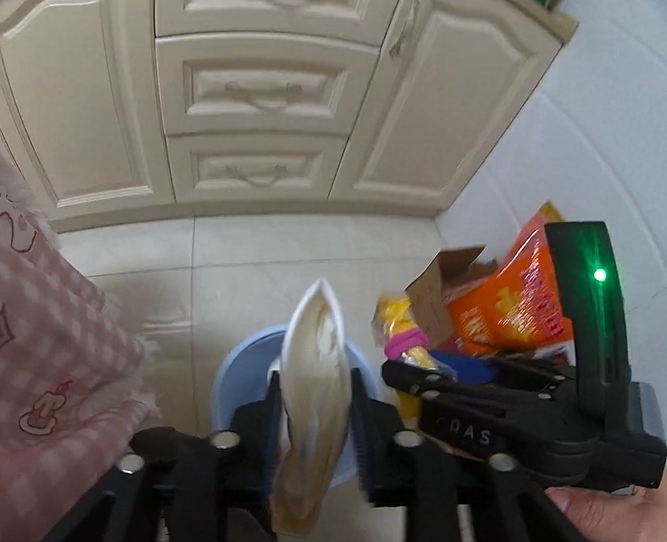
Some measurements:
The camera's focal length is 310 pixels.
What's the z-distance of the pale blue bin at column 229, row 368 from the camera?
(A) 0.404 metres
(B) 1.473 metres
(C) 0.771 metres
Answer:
A
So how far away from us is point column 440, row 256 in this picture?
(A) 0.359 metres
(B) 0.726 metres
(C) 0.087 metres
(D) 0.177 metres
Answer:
B
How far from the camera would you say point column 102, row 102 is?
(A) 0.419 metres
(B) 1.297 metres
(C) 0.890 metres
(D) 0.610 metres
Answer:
A
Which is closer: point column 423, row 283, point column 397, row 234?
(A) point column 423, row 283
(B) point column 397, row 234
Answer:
A
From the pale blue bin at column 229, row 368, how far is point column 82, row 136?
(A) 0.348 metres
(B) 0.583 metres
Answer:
B
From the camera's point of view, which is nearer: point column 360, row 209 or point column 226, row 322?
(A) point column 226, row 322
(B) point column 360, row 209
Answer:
A
